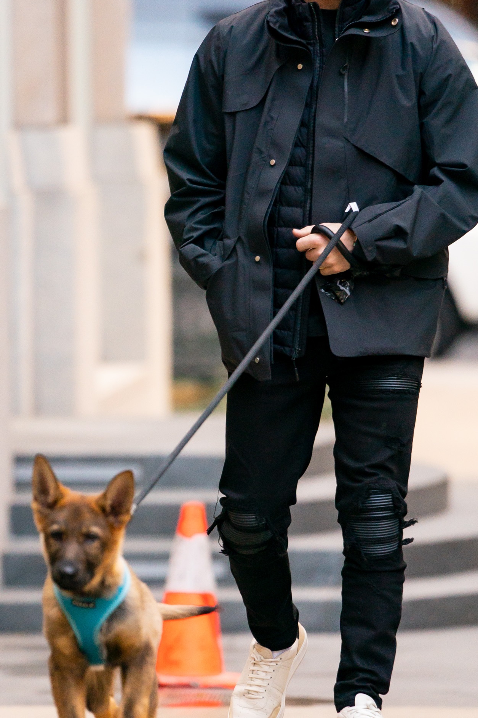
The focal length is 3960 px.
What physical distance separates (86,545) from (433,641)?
21.3 ft

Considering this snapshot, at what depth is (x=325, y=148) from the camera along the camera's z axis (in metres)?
9.03

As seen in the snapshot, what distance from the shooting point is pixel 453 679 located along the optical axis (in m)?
13.2

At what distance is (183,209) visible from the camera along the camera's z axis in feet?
30.6

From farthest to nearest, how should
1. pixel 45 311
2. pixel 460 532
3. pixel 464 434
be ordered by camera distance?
pixel 464 434, pixel 45 311, pixel 460 532

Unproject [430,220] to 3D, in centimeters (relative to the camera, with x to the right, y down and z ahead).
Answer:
(43, -31, 886)

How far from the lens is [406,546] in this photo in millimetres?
15162

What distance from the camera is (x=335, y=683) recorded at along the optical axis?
965 cm

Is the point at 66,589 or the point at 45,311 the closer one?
the point at 66,589

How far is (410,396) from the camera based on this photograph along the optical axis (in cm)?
907

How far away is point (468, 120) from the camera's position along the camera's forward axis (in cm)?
909

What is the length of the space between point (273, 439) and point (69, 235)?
34.8 feet

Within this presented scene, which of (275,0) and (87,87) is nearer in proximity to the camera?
(275,0)

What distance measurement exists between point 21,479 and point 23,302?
10.2 feet

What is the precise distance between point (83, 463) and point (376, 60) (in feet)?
23.6

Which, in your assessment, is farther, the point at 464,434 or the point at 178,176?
the point at 464,434

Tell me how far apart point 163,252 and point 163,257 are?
0.03 metres

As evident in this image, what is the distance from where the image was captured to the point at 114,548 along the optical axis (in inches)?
318

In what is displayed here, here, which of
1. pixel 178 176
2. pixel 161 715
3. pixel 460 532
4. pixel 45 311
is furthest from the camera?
pixel 45 311

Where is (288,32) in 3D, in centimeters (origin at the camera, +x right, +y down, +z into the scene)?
(12, -75, 913)

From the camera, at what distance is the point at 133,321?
22782mm

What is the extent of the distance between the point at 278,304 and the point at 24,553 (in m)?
6.29

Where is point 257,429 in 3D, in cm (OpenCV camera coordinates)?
(4, 16, 909)
